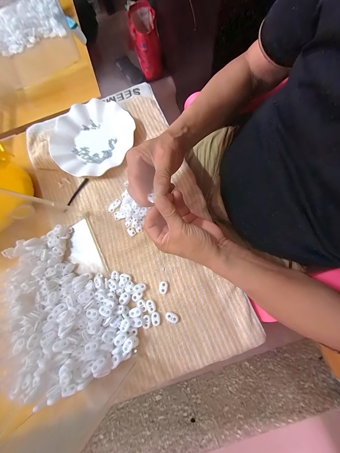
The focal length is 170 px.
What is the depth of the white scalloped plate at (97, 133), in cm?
38.9
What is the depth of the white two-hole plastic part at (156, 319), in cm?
30.5
